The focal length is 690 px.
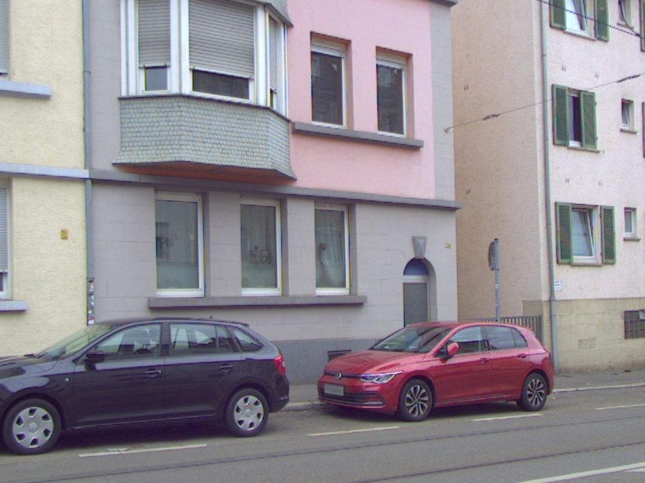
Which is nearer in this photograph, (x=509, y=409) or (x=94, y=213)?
(x=509, y=409)

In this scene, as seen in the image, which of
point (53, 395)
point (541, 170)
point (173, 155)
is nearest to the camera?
point (53, 395)

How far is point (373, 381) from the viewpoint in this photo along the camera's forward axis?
32.5 feet

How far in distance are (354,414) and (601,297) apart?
39.2ft

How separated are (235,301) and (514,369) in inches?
199

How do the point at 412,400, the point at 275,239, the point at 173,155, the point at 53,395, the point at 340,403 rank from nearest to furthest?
the point at 53,395, the point at 412,400, the point at 340,403, the point at 173,155, the point at 275,239

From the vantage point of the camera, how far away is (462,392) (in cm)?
1083

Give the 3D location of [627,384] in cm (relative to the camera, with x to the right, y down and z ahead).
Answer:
(633, 289, 1482)

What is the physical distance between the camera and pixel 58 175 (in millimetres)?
11131

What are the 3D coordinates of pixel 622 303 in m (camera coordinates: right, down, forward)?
(8.31, 1.69, 19.92)

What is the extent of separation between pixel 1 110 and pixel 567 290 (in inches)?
554

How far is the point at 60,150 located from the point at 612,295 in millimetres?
15131

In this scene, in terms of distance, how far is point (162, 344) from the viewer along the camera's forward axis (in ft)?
26.1

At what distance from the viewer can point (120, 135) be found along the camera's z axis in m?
11.7

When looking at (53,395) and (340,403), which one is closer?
(53,395)

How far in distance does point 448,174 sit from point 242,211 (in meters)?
5.15

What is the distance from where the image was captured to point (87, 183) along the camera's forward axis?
448 inches

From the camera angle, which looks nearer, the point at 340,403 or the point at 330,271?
the point at 340,403

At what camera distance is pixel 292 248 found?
1367cm

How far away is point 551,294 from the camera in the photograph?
18100 millimetres

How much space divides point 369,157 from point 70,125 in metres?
6.32

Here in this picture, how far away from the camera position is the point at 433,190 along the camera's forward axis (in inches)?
625

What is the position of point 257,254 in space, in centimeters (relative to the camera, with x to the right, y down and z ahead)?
(-130, 25, 1366)
